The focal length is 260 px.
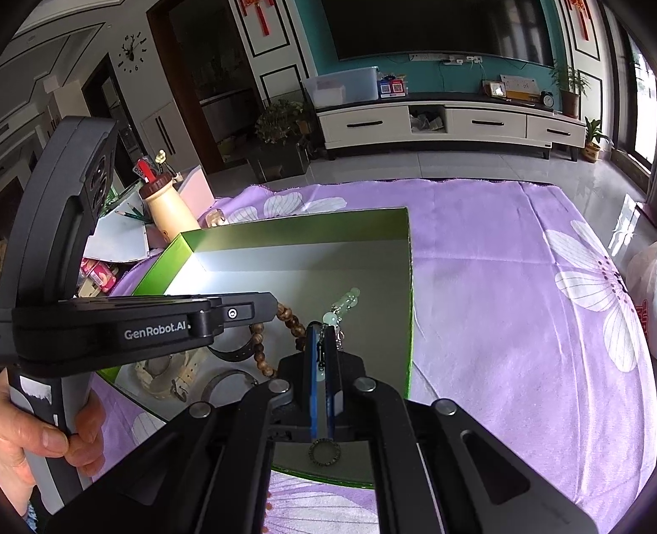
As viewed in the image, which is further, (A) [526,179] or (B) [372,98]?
(B) [372,98]

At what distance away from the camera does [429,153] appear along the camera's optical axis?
1526mm

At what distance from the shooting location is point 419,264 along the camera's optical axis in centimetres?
26.3

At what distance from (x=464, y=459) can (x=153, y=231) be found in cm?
51.8

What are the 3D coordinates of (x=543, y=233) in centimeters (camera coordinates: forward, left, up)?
(24.4, -27.4, 4.3)

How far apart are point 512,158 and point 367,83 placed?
107.1cm

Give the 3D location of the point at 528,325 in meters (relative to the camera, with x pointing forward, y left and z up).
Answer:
(0.175, -0.178, -0.052)

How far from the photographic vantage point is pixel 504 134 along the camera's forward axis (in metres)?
1.252

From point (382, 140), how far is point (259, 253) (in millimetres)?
1572

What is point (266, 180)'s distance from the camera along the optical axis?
1.737 metres

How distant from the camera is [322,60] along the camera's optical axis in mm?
1463

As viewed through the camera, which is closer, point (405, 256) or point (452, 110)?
point (405, 256)

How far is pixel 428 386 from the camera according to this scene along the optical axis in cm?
16.9

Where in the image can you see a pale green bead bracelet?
[347,302]

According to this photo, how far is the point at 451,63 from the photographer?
48.99 inches

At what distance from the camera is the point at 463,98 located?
1228 millimetres

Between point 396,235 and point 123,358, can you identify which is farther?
point 396,235

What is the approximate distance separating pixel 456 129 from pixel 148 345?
180.8cm
